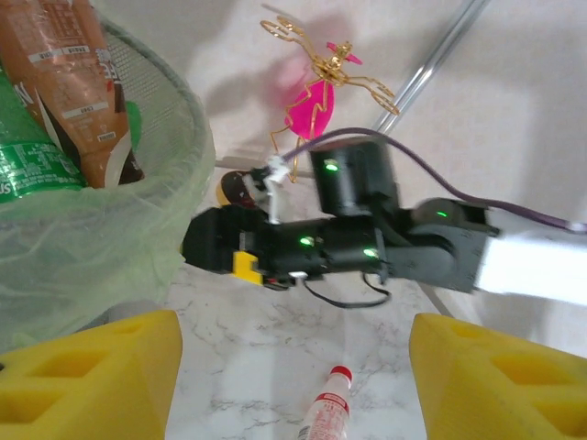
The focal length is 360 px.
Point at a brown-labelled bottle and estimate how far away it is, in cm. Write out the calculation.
Position in the image: (83, 93)
Endpoints: (26, 105), (117, 73)
Size in pixels = √((117 - 26)² + (105 - 73)²) = 96 px
Physical size ≈ 5.2 cm
Depth = focal length × physical size / size in pixels = 360 × 5.2 / 96 = 19.5 cm
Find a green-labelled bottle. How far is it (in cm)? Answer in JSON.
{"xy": [36, 169], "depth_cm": 20.3}
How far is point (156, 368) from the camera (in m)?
0.08
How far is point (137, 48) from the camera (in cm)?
28.9
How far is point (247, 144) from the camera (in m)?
0.78
